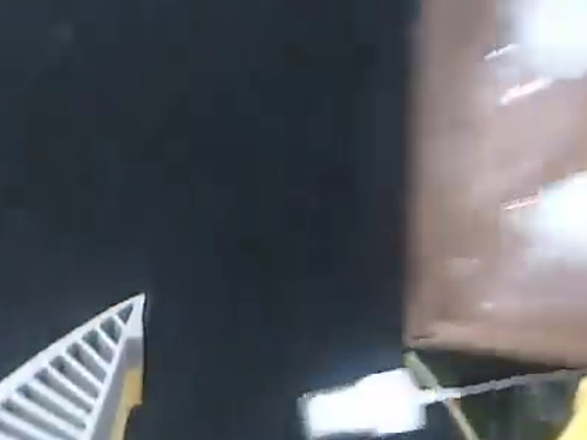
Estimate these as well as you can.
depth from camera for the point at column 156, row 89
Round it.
30 cm
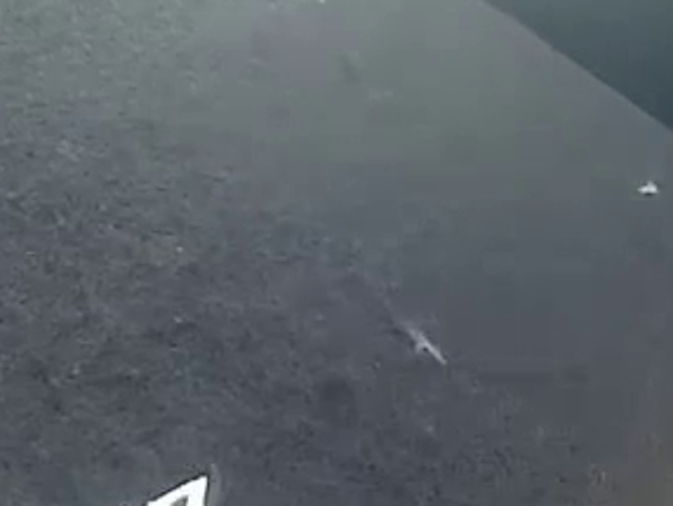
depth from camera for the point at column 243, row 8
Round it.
39 cm
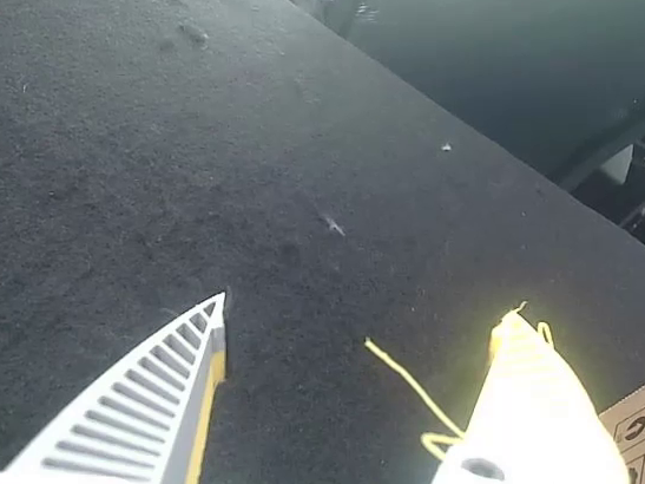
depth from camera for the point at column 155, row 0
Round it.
38 cm
